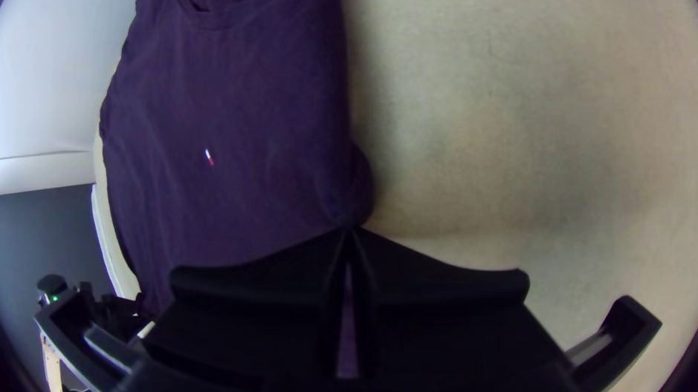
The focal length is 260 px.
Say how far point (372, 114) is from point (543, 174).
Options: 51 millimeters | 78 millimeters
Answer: 78 millimeters
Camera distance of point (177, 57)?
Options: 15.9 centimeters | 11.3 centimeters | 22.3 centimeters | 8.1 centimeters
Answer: 15.9 centimeters
